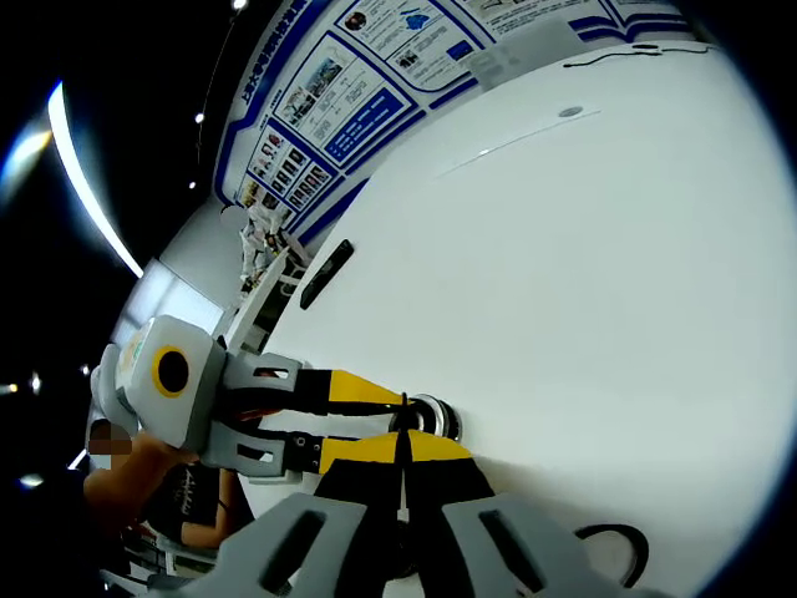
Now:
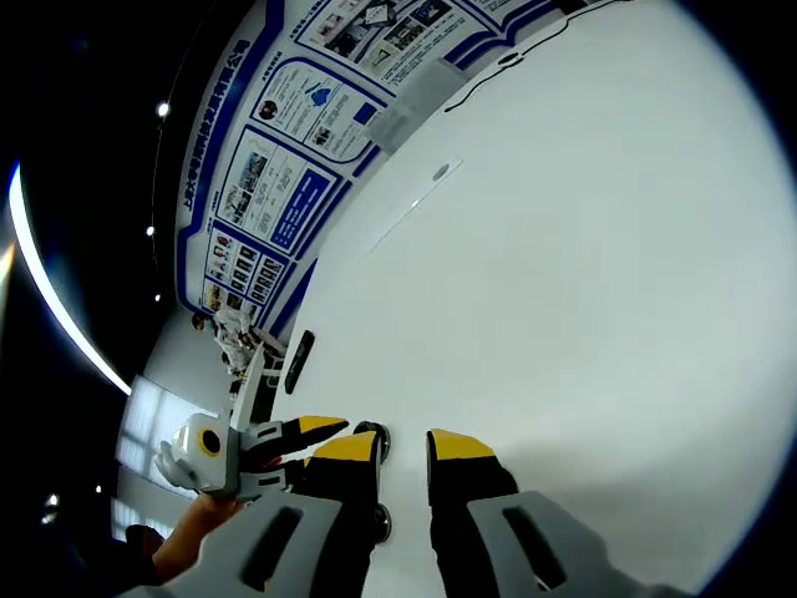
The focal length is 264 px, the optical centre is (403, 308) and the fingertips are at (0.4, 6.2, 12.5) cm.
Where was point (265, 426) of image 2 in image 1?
[271, 361]
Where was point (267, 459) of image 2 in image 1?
[256, 406]
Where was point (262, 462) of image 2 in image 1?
[246, 408]
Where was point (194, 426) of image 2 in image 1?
[153, 343]
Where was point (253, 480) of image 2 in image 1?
[229, 440]
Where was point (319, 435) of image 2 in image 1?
[352, 409]
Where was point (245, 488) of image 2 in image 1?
[215, 451]
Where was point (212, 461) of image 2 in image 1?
[167, 403]
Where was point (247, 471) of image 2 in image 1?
[222, 422]
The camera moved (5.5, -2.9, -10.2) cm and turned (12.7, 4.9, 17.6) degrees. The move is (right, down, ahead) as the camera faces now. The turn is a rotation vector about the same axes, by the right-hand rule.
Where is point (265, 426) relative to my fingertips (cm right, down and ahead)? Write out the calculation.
Same point in image 1: (271, 361)
Lens distortion: too large to triangulate
Estimated depth ≈ 23.0 cm
Right of the camera ≈ -14.5 cm
Down from the camera ≈ 12.4 cm
From the fingertips = (right, down, depth) - fingertips = (-14.5, 12.4, 23.0) - (0.4, 6.2, 12.5) = (-14.9, 6.2, 10.5) cm
Is that point where the fingertips would close? no
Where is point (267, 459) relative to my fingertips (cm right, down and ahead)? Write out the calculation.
Same point in image 1: (256, 406)
Lens distortion: too large to triangulate
Estimated depth ≈ 21.9 cm
Right of the camera ≈ -14.4 cm
Down from the camera ≈ 15.9 cm
From the fingertips = (right, down, depth) - fingertips = (-14.4, 15.9, 21.9) - (0.4, 6.2, 12.5) = (-14.8, 9.7, 9.4) cm
Is that point where the fingertips would close? no
